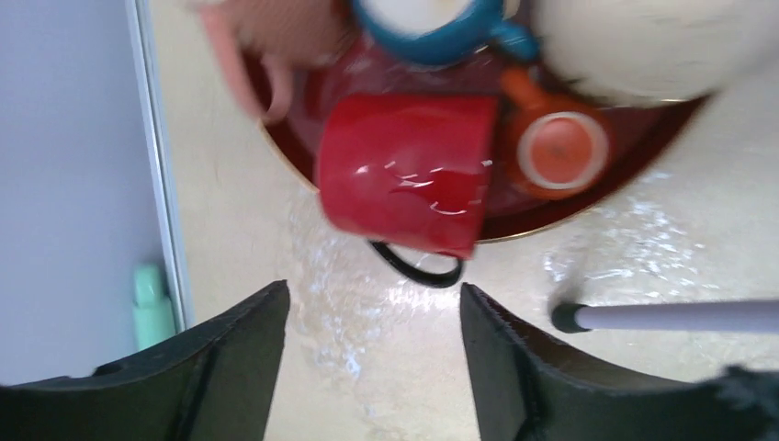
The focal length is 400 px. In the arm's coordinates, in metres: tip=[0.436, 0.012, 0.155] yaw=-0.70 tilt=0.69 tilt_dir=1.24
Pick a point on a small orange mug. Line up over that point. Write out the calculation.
Small orange mug: at (558, 138)
Spot straight below the gripper: (411, 249)
Gap right in the image ≈ 0.069 m
Gap up in the image ≈ 0.057 m
Image right, in the arm's axes = (cos(yaw), sin(yaw)) = (cos(-0.70), sin(-0.70)) = (0.765, -0.644)
Image up, in the arm's axes = (-sin(yaw), cos(yaw)) = (0.644, 0.765)
Move = gap right × image right + gap up × image up = 0.069 × (0.765, -0.644) + 0.057 × (0.644, 0.765) = (0.089, -0.001) m
Goal = tip + move = (0.436, 0.012) + (0.089, -0.001) = (0.525, 0.011) m
Length of the move = √(0.089² + (-0.001)²) = 0.089 m
Lined up before moving (within 0.02 m)? 0.089 ≥ 0.02, so no
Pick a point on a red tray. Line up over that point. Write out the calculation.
Red tray: at (366, 73)
Spot straight below the gripper: (411, 249)
Gap right in the image ≈ -0.051 m
Gap up in the image ≈ 0.099 m
Image right, in the arm's axes = (cos(yaw), sin(yaw)) = (cos(-0.70), sin(-0.70)) = (0.765, -0.644)
Image up, in the arm's axes = (-sin(yaw), cos(yaw)) = (0.644, 0.765)
Move = gap right × image right + gap up × image up = -0.051 × (0.765, -0.644) + 0.099 × (0.644, 0.765) = (0.025, 0.109) m
Goal = tip + move = (0.436, 0.012) + (0.025, 0.109) = (0.461, 0.121) m
Length of the move = √(0.025² + 0.109²) = 0.112 m
Lined up before moving (within 0.02 m)? 0.112 ≥ 0.02, so no
